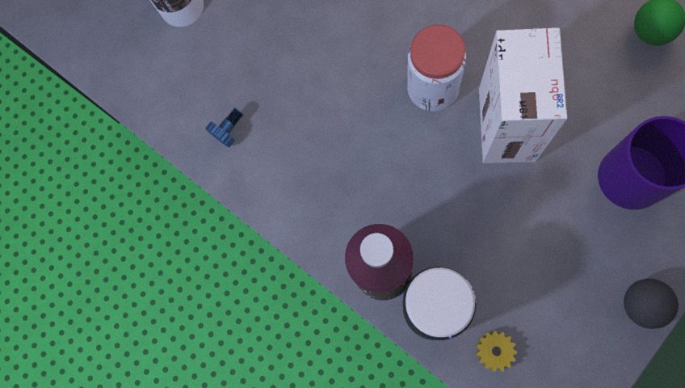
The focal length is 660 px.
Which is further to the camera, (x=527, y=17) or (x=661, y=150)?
(x=527, y=17)

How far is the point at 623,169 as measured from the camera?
0.712 metres

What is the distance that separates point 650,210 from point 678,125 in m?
0.122

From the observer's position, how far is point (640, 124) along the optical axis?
69.8cm

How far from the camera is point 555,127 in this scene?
67.8 centimetres

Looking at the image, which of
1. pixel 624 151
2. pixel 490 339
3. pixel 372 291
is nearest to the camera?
pixel 372 291

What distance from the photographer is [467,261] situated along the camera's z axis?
0.790 meters

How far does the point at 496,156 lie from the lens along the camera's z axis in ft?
2.570

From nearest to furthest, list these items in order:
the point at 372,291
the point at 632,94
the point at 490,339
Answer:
the point at 372,291 → the point at 490,339 → the point at 632,94

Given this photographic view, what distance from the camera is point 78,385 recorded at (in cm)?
141.3

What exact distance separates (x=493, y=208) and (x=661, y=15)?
29.7 centimetres

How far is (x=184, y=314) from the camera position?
142.5 cm

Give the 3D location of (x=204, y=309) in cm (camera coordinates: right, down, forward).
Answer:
(-29.5, 24.8, 142.4)

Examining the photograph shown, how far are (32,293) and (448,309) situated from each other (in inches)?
44.77

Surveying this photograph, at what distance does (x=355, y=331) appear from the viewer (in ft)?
4.547

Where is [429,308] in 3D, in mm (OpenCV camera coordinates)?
(85, 112, 653)

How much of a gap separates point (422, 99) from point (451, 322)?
28.2 centimetres

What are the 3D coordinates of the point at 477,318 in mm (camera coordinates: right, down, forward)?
(158, 146, 775)

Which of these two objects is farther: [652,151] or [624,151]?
[652,151]

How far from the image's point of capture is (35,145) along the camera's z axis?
1.542 m

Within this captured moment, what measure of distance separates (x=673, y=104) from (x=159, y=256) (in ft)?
3.484

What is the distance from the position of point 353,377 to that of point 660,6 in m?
0.907
